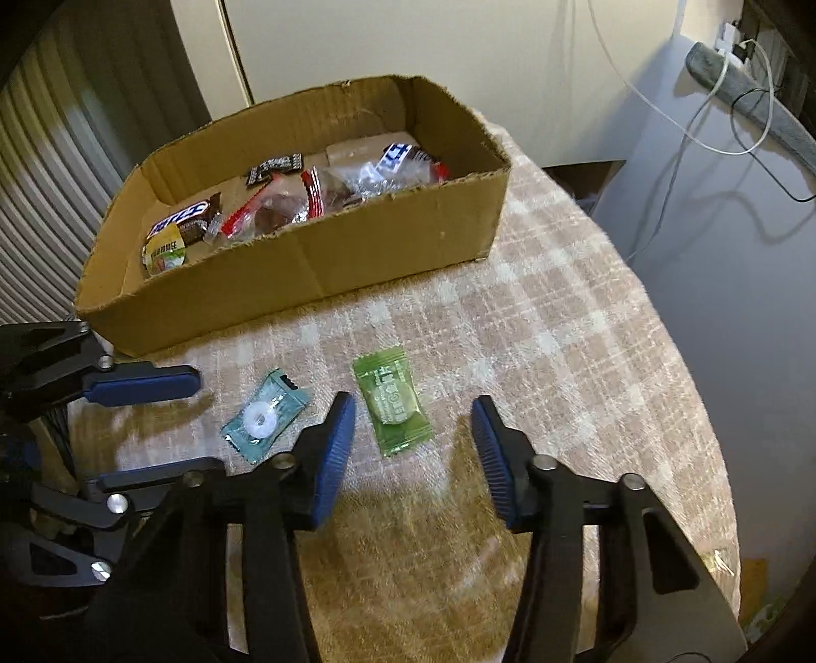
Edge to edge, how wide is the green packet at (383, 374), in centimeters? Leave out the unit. 2.2
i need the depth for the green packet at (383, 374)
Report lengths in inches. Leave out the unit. 5.6
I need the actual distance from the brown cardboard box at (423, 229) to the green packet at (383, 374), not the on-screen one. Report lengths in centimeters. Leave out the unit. 6.9
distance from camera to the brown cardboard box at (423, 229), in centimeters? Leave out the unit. 13.9
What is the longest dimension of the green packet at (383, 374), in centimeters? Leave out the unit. 4.7
